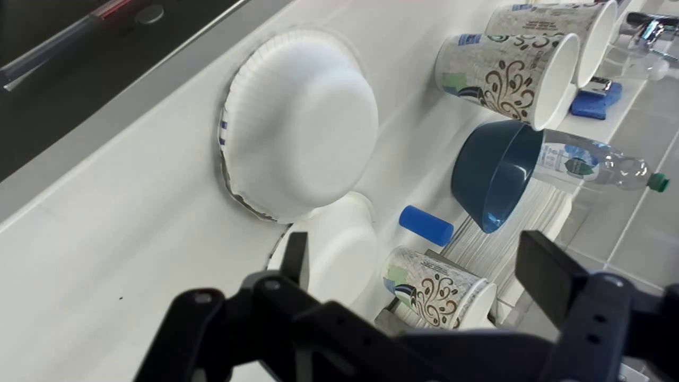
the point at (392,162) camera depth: 0.435 meters
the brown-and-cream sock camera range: brown-and-cream sock not found
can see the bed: N
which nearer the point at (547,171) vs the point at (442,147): the point at (442,147)
